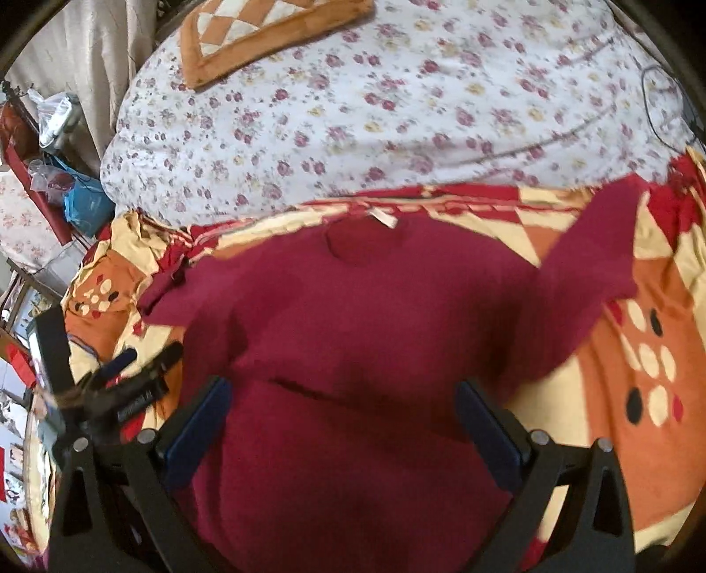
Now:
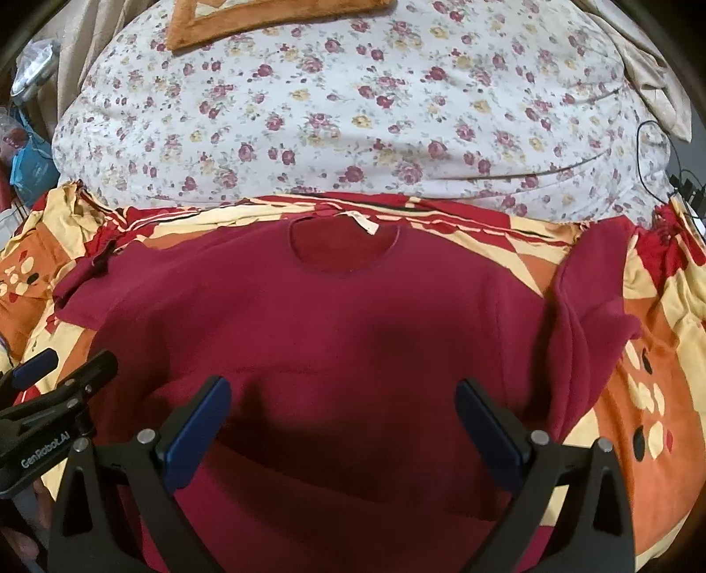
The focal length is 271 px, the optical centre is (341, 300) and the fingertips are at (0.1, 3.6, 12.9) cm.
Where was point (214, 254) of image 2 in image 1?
[272, 258]
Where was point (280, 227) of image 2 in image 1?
[319, 231]
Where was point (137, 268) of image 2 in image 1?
[210, 275]
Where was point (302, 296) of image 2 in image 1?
[338, 283]
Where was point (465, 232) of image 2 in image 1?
[474, 213]
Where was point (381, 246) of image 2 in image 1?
[399, 237]
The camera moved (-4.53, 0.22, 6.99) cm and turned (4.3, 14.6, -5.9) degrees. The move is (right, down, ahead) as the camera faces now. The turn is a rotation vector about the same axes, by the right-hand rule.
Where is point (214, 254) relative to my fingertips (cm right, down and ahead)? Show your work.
Match in image 1: (272, 258)
Lens distortion: too large to triangulate
Estimated depth: about 22.2 cm
Right of the camera: about -11.4 cm
Down from the camera: about -4.1 cm
Offset = (right, down, depth) - fingertips = (-11.4, -4.1, 22.2) - (0.1, 3.6, 12.9) = (-11.5, -7.7, 9.3) cm
Between the fingers? no
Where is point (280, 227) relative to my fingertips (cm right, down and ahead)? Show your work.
Match in image 1: (319, 231)
Lens distortion: too large to triangulate
Estimated depth: about 25.0 cm
Right of the camera: about -5.9 cm
Down from the camera: about -7.1 cm
Offset = (right, down, depth) - fingertips = (-5.9, -7.1, 25.0) - (0.1, 3.6, 12.9) = (-6.0, -10.7, 12.1) cm
Between the fingers? no
